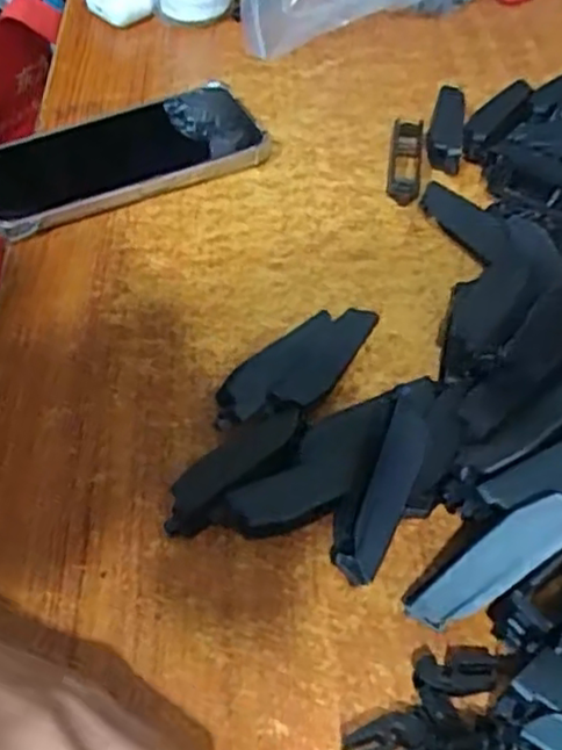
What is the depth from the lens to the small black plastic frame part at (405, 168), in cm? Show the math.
Edges: (408, 121), (401, 206)
Actual size parallel to the image plane ≈ 4.9 cm
Size in the image = √((408 − 401)² + (206 − 121)²) = 85 px
Focal length ≈ 780 px
Depth = focal length × actual size ÷ size in the image = 780 × 4.9 ÷ 85 = 45.0 cm
